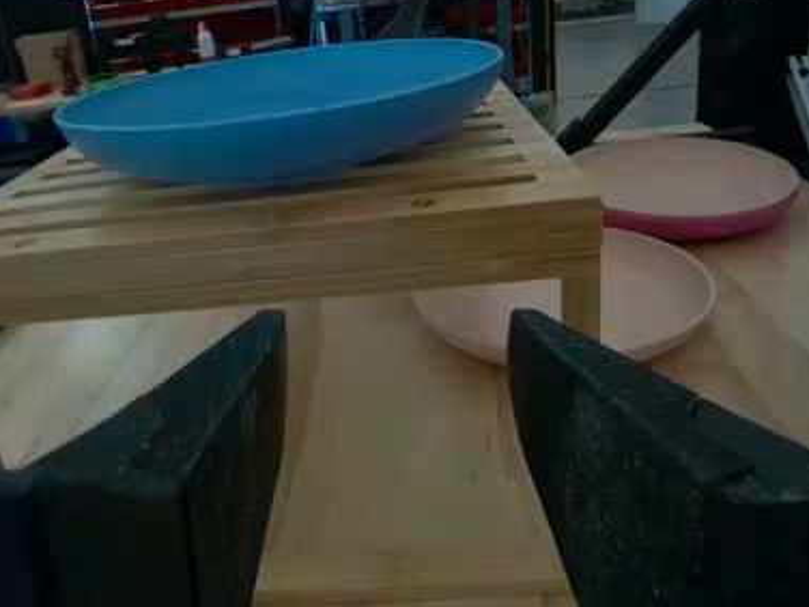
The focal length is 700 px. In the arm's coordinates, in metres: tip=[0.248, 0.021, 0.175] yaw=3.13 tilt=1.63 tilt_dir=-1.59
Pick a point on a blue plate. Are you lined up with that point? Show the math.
Blue plate: pixel (263, 132)
Where the gripper would land if it went straight down: below the image
Error right in the image: about -0.034 m
Error up in the image: about 0.115 m
Image right, in the arm's axes = (cos(yaw), sin(yaw)) = (cos(3.13), sin(3.13)) = (-1.000, 0.012)
Image up, in the arm's axes = (-sin(yaw), cos(yaw)) = (-0.012, -1.000)
Move = error right * image right + error up * image up = -0.034 * (-1.000, 0.012) + 0.115 * (-0.012, -1.000) = (0.033, -0.115) m
New position = tip + move = (0.248, 0.021) + (0.033, -0.115) = (0.281, -0.094) m
Length of the move = sqrt(0.033^2 + (-0.115)^2) = 0.120 m
Lined up (within 0.02 m)? 0.120 >= 0.02, so no
